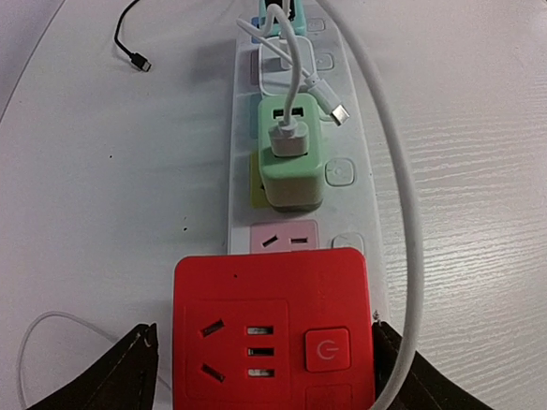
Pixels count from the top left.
From the wrist camera view, how far is the pink outlet from the fingertips? No need to be exact. 7 cm
Is the red plug adapter less than 3 cm from where the fingers end? Return a boolean. true
Is the fingertip distance to the square button near <328, 344> shorter than 1.2 cm? Return a boolean. false
